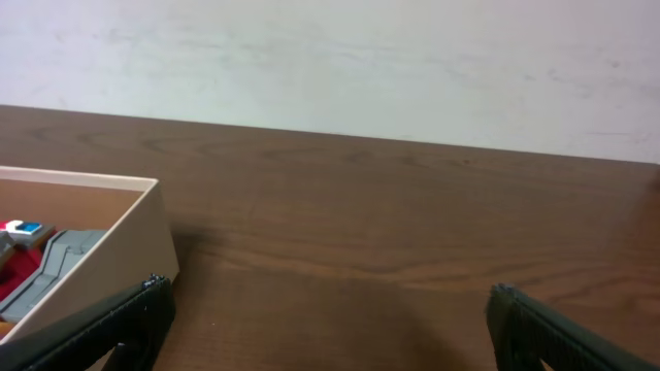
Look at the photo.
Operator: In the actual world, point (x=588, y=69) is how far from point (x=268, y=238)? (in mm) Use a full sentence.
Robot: Point (x=268, y=238) lies at a distance from point (x=588, y=69) of about 557 mm.
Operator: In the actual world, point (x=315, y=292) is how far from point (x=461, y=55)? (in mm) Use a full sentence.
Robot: Point (x=461, y=55) lies at a distance from point (x=315, y=292) of about 438 mm.
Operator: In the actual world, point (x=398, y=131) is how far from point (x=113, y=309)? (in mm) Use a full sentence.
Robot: Point (x=113, y=309) lies at a distance from point (x=398, y=131) of about 572 mm.
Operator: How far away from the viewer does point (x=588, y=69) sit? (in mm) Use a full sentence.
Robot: The distance between the lens and point (x=588, y=69) is 523 mm.
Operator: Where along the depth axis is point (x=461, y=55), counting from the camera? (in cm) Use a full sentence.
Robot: Point (x=461, y=55) sits 52.8 cm from the camera.
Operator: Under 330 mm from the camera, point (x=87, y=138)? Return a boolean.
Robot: False
